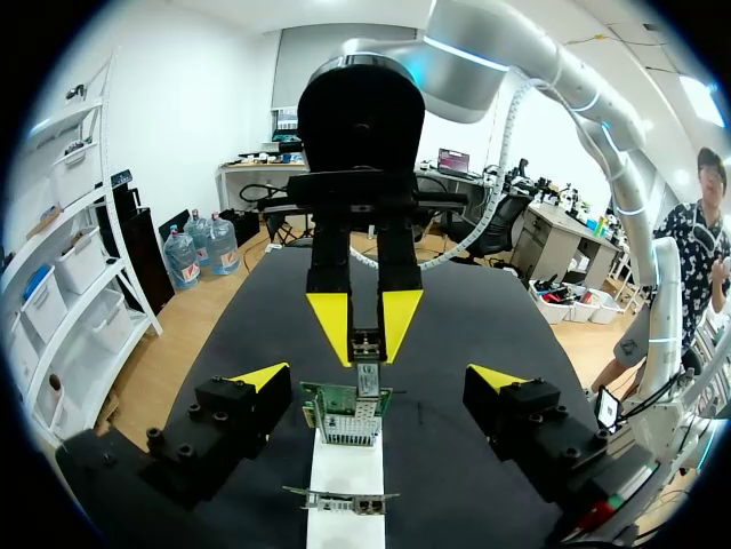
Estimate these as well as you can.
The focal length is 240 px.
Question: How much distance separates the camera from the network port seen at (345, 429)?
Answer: About 0.190 m.

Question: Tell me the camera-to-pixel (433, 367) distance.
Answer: About 0.349 m.

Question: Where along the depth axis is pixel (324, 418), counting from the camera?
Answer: About 0.175 m.

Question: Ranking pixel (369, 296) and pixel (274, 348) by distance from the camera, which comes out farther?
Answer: Pixel (369, 296).

